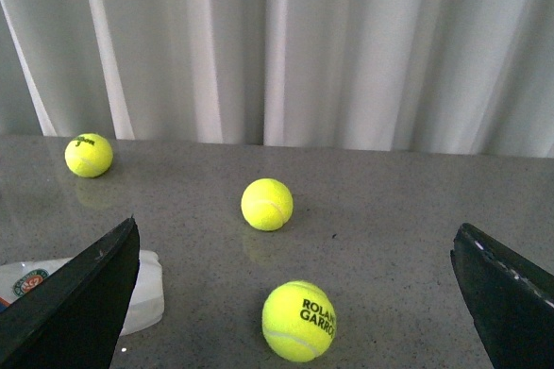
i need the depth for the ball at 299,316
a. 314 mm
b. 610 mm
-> a
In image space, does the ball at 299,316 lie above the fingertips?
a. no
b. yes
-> a
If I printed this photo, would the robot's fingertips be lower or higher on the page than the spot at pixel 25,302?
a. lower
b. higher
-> b
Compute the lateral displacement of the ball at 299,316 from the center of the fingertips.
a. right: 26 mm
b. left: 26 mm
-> a
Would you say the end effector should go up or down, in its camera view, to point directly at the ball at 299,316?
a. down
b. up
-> a
